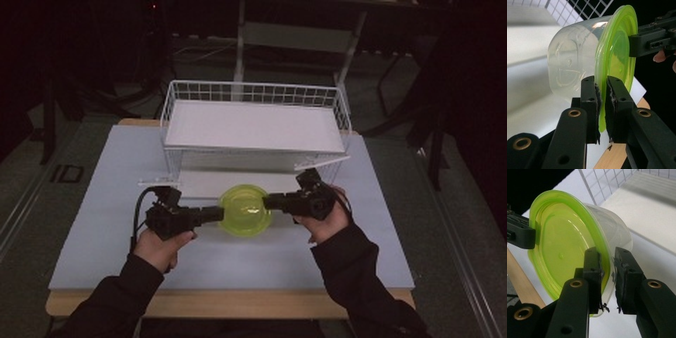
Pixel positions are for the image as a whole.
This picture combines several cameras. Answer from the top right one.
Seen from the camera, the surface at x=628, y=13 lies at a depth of 13.1 centimeters.
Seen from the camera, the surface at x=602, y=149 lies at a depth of 29.2 centimeters.
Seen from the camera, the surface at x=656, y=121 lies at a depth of 6.7 centimeters.
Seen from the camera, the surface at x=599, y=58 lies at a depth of 9.9 centimeters.
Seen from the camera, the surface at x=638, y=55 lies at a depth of 16.6 centimeters.
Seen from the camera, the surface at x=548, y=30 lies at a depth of 38.3 centimeters.
